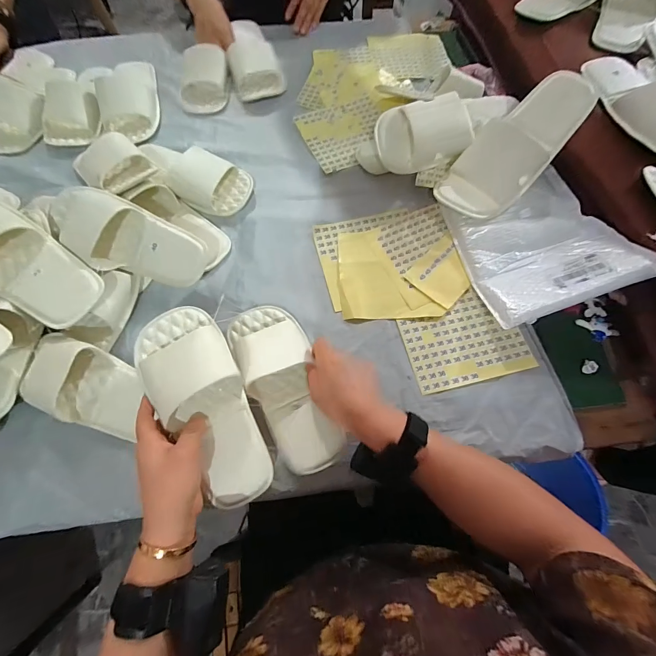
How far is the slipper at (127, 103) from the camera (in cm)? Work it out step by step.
Edges: (134, 62), (134, 143)
True size across the line of sight ~ 15.7 cm
Size in pixels = 143 - 62 = 81 px
Focal length ~ 330 px
Depth = focal length * true size / size in pixels = 330 * 15.7 / 81 = 64.0 cm
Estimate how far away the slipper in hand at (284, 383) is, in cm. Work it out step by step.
Edges: (254, 308), (318, 472)
True size across the line of sight ~ 22.9 cm
Size in pixels = sqrt((318 - 254)**2 + (472 - 308)**2) = 176 px
Depth = focal length * true size / size in pixels = 330 * 22.9 / 176 = 42.9 cm
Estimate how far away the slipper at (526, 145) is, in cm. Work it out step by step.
Edges: (576, 72), (461, 214)
True size across the line of sight ~ 28.6 cm
Size in pixels = sqrt((576 - 461)**2 + (214 - 72)**2) = 183 px
Depth = focal length * true size / size in pixels = 330 * 28.6 / 183 = 51.6 cm
